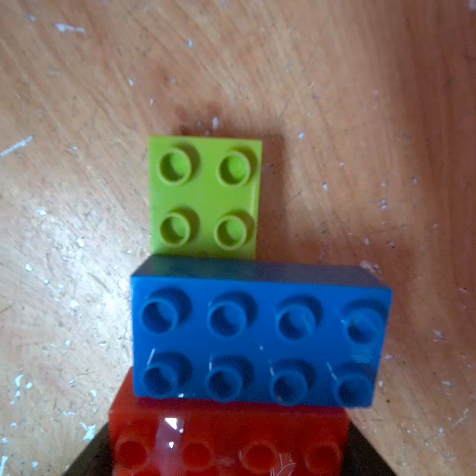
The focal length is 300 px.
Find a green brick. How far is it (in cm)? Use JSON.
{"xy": [206, 172], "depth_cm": 8.6}
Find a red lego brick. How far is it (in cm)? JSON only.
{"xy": [203, 456], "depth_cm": 7.6}
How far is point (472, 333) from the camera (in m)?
0.12
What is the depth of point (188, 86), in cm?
10.0
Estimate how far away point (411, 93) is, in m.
0.10
